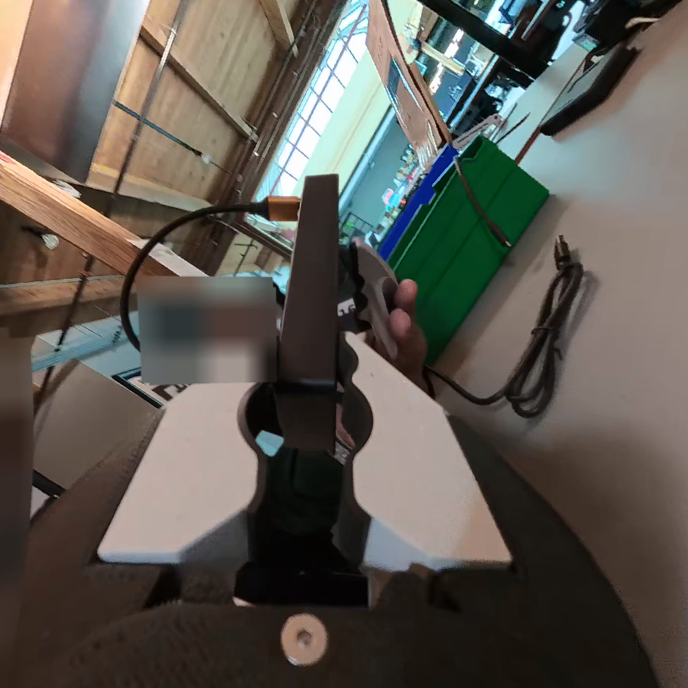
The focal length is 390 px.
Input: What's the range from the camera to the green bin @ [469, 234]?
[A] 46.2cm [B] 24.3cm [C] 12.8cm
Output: A
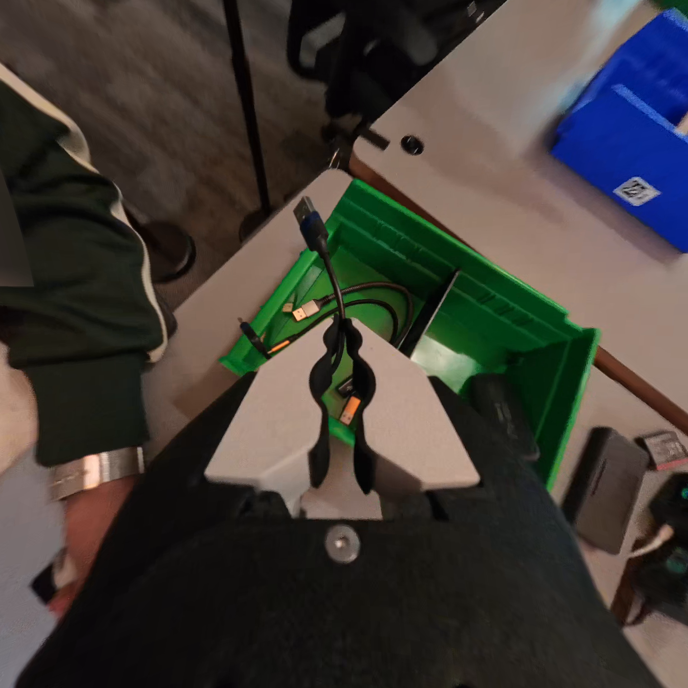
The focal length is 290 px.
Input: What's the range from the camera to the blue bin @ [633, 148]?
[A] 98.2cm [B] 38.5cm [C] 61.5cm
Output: B
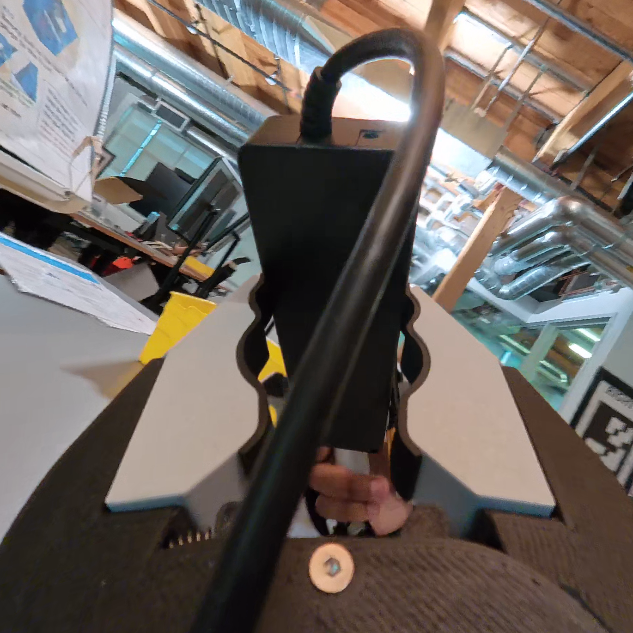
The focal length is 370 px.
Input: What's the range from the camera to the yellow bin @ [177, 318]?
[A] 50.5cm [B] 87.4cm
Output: A
